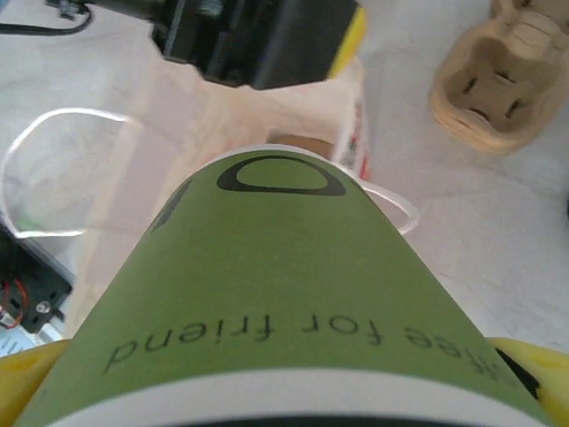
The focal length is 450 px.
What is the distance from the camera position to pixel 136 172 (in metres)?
0.271

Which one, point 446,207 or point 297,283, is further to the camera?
point 446,207

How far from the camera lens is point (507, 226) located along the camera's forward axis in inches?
18.22

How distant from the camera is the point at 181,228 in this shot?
0.096 metres

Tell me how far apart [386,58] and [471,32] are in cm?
11.2

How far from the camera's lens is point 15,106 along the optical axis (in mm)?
589

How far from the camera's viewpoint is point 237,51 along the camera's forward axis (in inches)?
7.42

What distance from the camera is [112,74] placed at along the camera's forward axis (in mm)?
570

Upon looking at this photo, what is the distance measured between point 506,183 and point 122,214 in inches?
15.09

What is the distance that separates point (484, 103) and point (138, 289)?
44.4 cm

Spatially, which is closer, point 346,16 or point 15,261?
point 346,16

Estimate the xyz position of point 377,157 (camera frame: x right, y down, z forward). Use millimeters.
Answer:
(101, -62, 496)

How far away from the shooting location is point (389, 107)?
0.502 m

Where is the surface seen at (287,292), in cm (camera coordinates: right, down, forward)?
(0.0, 1.2, 7.0)

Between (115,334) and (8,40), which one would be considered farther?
(8,40)

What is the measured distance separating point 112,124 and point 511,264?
0.483 meters

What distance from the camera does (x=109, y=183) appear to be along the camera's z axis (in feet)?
0.857

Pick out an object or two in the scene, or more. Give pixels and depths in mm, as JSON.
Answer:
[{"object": "coffee cup", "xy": [271, 294], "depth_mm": 70}]
